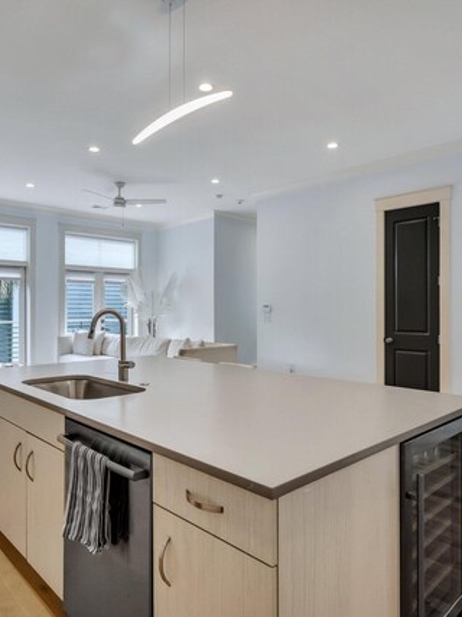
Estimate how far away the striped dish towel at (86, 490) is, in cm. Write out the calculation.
Endpoints: (89, 447), (86, 548)
Physical span ≈ 32.5 cm
Apparent span = √((89 − 86)² + (548 − 447)²) = 101 px
Focal length ≈ 420 px
Depth = focal length × physical span ÷ apparent span = 420 × 32.5 ÷ 101 = 135.1 cm
